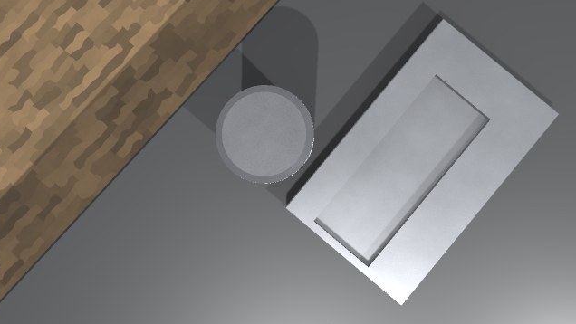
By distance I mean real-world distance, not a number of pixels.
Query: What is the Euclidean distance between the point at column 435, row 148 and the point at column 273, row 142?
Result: 16.4cm
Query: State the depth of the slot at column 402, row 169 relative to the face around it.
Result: 0.8cm
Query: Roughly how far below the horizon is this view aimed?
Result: 88°
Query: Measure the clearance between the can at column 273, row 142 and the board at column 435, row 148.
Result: 1.0cm
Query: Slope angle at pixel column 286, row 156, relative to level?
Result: 0°
